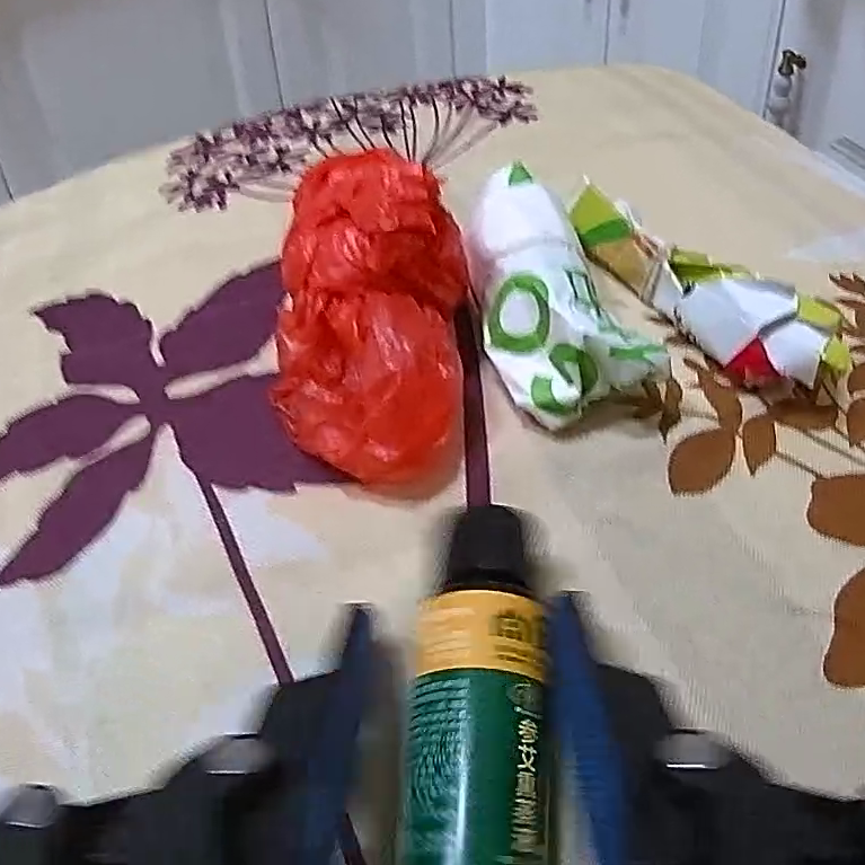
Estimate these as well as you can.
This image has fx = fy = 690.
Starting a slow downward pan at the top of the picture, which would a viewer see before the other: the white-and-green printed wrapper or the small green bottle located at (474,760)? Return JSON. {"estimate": "the white-and-green printed wrapper"}
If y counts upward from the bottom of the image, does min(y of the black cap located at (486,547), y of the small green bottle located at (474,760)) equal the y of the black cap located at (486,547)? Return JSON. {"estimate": "no"}
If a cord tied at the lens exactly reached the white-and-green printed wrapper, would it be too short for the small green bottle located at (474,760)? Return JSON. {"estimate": "no"}
